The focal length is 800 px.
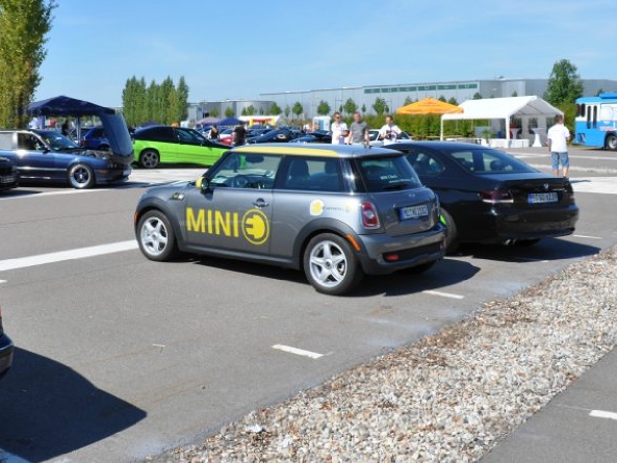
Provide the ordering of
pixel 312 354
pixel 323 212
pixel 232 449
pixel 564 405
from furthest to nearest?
1. pixel 323 212
2. pixel 312 354
3. pixel 564 405
4. pixel 232 449

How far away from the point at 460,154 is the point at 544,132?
46.2 m

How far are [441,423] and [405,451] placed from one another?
460mm

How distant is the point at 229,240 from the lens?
8.52 meters

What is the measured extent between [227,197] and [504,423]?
14.9 ft

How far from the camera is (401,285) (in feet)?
28.1

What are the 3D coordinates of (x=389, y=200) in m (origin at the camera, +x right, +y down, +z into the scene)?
(0.78, -0.31, 7.90)

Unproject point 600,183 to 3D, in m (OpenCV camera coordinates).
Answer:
(7.79, -1.31, 22.26)

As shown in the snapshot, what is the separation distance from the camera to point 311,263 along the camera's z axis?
8003 millimetres

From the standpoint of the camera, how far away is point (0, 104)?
109ft

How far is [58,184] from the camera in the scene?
743 inches

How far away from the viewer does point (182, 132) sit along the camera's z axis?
87.4 feet

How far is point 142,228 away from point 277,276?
6.02ft

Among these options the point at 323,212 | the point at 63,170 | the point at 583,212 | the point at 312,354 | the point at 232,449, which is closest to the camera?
the point at 232,449

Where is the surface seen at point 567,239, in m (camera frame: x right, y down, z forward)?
(3.76, 0.11, 12.13)

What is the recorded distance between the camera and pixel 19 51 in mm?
32897

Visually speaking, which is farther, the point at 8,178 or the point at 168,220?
the point at 8,178

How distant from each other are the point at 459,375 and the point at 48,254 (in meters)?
6.03

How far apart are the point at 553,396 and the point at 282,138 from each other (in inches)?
1453

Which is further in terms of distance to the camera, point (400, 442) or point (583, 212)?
point (583, 212)

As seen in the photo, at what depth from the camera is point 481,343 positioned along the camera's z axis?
20.6 ft

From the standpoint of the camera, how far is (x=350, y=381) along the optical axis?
209 inches

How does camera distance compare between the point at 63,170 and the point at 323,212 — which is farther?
the point at 63,170
